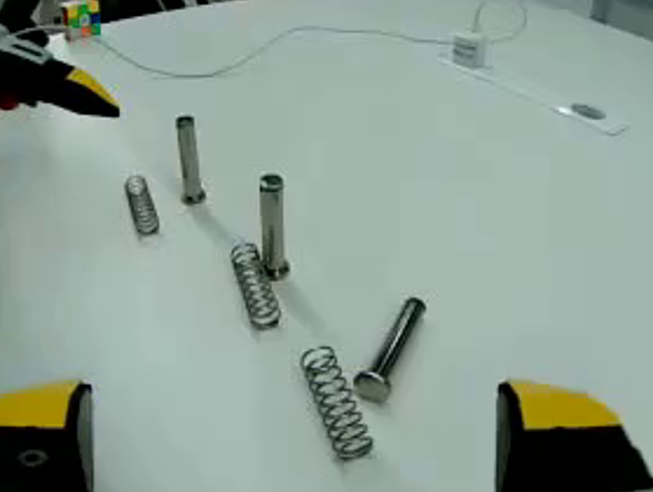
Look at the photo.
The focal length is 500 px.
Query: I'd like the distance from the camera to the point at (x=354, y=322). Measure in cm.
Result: 24.2 cm
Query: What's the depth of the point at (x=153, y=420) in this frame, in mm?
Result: 191 mm
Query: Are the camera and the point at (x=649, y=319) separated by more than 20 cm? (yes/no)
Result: yes
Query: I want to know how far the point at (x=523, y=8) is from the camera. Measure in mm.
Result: 927 mm
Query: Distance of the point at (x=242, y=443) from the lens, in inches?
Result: 7.4 in
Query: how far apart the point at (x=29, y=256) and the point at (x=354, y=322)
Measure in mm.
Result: 197 mm
